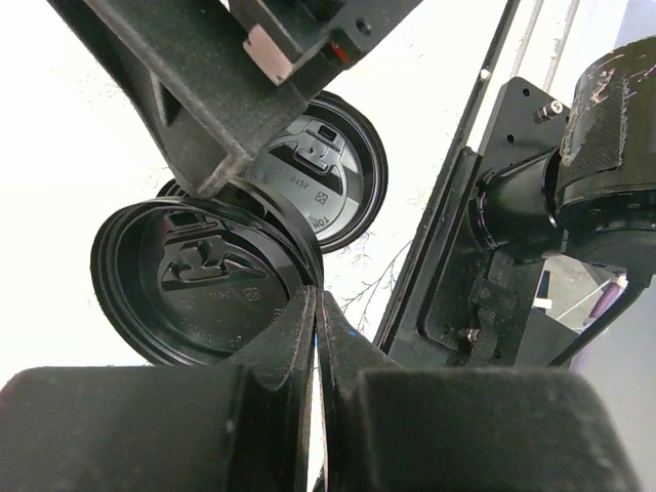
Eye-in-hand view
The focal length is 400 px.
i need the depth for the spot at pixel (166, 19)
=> Approx. 0.072 meters.
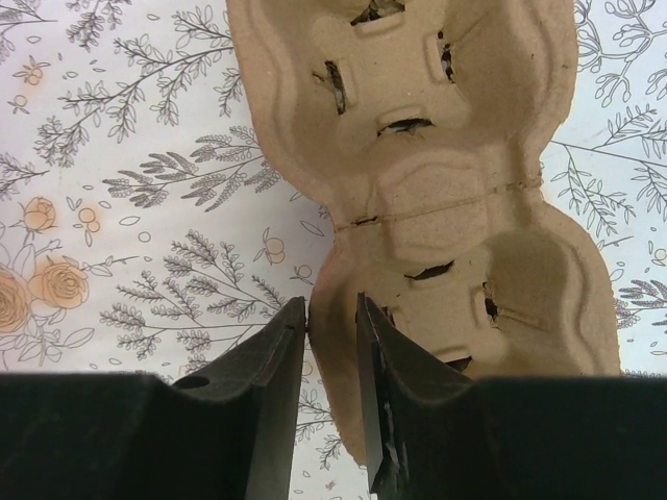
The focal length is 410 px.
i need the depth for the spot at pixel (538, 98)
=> Approx. 0.128 meters.
